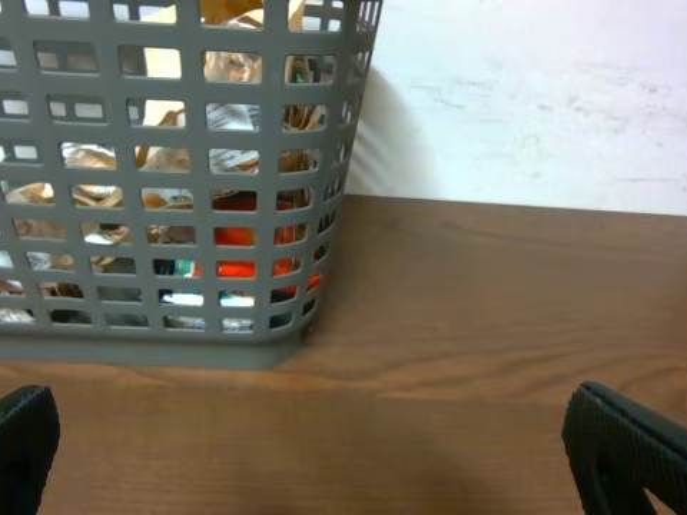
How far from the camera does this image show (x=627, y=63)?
55.5 centimetres

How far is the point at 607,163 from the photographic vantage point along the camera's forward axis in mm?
620

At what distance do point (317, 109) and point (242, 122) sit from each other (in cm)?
4.1

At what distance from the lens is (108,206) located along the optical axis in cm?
23.7

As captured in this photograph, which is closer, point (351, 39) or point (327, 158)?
point (351, 39)

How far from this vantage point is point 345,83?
0.224 m

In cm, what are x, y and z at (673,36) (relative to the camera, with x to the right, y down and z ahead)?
(37.1, -24.9, 54.1)

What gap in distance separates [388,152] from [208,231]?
0.393 m

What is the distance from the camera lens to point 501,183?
2.064 ft

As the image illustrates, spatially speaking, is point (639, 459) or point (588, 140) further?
point (588, 140)

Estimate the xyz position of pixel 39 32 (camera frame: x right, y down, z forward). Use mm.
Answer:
(-126, -94, 183)

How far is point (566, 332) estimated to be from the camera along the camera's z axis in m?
0.411

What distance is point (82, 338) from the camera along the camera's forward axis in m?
0.301

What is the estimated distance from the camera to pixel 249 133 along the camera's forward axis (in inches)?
8.68

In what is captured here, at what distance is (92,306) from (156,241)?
6.0cm

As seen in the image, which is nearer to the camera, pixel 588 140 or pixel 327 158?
pixel 327 158

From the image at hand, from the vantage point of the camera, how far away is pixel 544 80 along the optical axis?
561mm

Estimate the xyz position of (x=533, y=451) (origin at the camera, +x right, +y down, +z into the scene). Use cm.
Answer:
(12.0, 12.3, 30.0)

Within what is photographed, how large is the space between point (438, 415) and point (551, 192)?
1.420 feet

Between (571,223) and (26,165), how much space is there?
59.5 centimetres

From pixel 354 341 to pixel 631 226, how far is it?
0.451 metres

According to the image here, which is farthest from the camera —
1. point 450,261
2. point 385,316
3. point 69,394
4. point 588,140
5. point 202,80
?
point 588,140

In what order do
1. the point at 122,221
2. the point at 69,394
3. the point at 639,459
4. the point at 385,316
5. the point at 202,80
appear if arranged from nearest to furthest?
the point at 639,459
the point at 202,80
the point at 122,221
the point at 69,394
the point at 385,316
